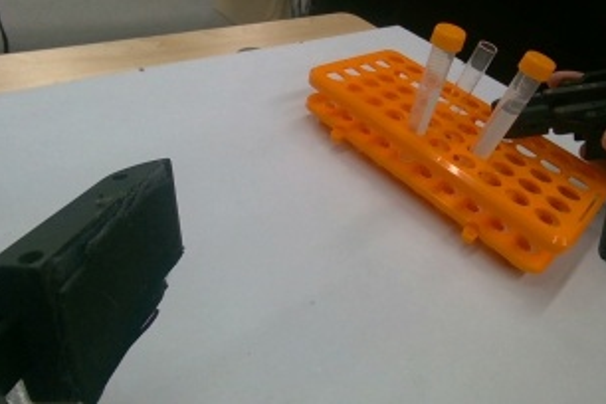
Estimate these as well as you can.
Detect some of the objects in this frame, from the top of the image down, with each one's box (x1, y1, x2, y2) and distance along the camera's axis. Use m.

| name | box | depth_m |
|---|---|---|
| clear open test tube | [410, 24, 465, 135] | 0.279 |
| clear open test tube | [455, 40, 497, 93] | 0.317 |

